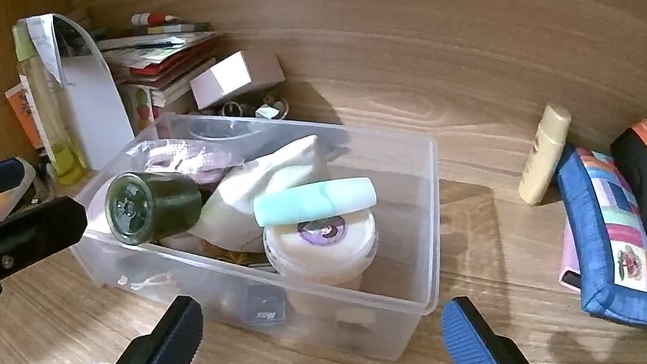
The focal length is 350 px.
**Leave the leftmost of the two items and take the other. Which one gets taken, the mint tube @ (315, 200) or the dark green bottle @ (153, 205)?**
The mint tube.

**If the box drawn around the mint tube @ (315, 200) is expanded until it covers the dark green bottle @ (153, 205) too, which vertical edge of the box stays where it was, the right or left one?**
Right.

